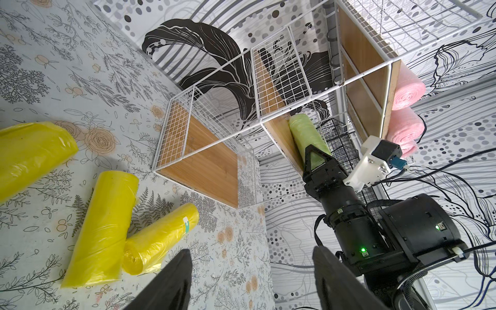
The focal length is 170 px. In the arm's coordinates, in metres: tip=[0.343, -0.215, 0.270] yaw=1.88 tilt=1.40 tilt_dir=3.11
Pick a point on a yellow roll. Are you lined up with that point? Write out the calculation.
Yellow roll: at (95, 263)
Where the gripper would land, going straight down: (33, 288)
Gap right in the picture ~ 0.025 m
Gap up in the picture ~ 0.021 m
Picture right, in the arm's axes = (cos(yaw), sin(yaw)) = (cos(1.88), sin(1.88)) = (-0.304, 0.953)
Picture up, in the arm's axes = (-sin(yaw), cos(yaw)) = (-0.953, -0.304)
Move = gap right * picture right + gap up * picture up = 0.025 * (-0.304, 0.953) + 0.021 * (-0.953, -0.304) = (-0.028, 0.017) m
Target = tip + move = (0.343, -0.215) + (-0.028, 0.017) = (0.315, -0.198) m
Length of the move = sqrt((-0.028)**2 + 0.017**2) = 0.033 m
Lined up (within 0.02 m)? 0.033 >= 0.02, so no
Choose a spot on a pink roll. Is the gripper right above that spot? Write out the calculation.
Pink roll: at (410, 87)
Where the gripper would land, going straight down: (33, 288)
Gap right in the picture ~ 0.123 m
Gap up in the picture ~ 0.206 m
Picture right, in the arm's axes = (cos(yaw), sin(yaw)) = (cos(1.88), sin(1.88)) = (-0.304, 0.953)
Picture up, in the arm's axes = (-sin(yaw), cos(yaw)) = (-0.953, -0.304)
Move = gap right * picture right + gap up * picture up = 0.123 * (-0.304, 0.953) + 0.206 * (-0.953, -0.304) = (-0.234, 0.055) m
Target = tip + move = (0.343, -0.215) + (-0.234, 0.055) = (0.109, -0.160) m
Length of the move = sqrt((-0.234)**2 + 0.055**2) = 0.240 m
Lined up (within 0.02 m)? 0.240 >= 0.02, so no
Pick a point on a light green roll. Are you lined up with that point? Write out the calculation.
Light green roll: at (305, 133)
Where the gripper would land, going straight down: (33, 288)
Gap right in the picture ~ 0.197 m
Gap up in the picture ~ 0.269 m
Picture right, in the arm's axes = (cos(yaw), sin(yaw)) = (cos(1.88), sin(1.88)) = (-0.304, 0.953)
Picture up, in the arm's axes = (-sin(yaw), cos(yaw)) = (-0.953, -0.304)
Move = gap right * picture right + gap up * picture up = 0.197 * (-0.304, 0.953) + 0.269 * (-0.953, -0.304) = (-0.316, 0.106) m
Target = tip + move = (0.343, -0.215) + (-0.316, 0.106) = (0.027, -0.109) m
Length of the move = sqrt((-0.316)**2 + 0.106**2) = 0.333 m
Lined up (within 0.02 m)? 0.333 >= 0.02, so no
